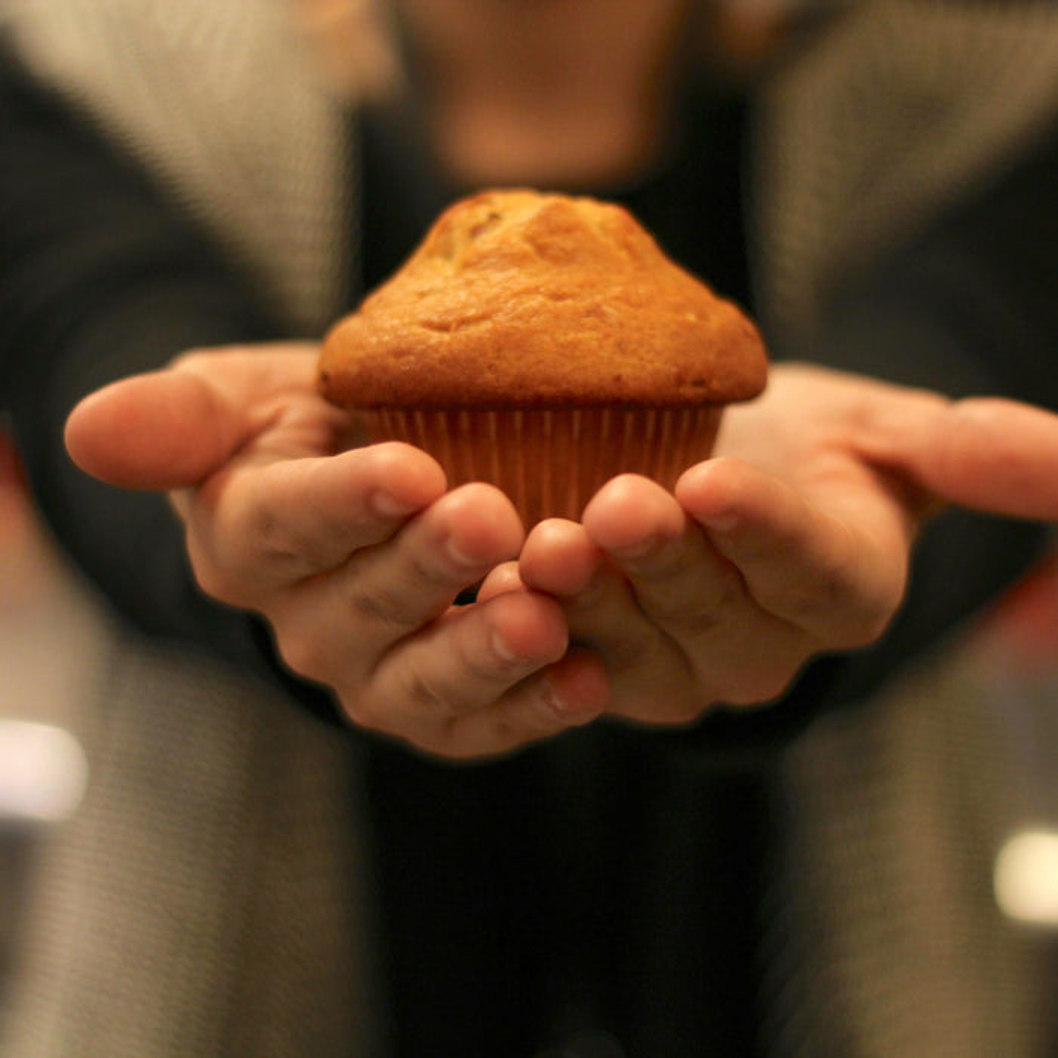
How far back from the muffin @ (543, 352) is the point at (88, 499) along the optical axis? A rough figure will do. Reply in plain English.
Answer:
It's 10cm deeper.
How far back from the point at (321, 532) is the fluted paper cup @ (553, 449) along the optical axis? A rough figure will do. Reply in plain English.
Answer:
It's 5cm deeper.
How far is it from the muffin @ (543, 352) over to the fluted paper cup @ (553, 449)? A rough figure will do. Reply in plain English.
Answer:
About 2cm apart.
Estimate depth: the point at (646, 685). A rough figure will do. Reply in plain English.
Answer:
Roughly 24cm.
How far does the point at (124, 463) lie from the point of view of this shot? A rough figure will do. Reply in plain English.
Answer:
Estimated at 23cm.
